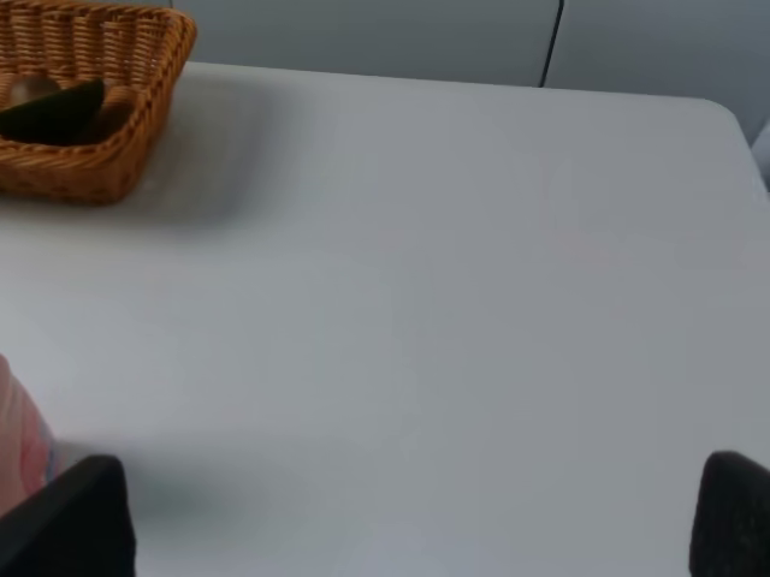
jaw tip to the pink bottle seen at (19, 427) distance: 28cm
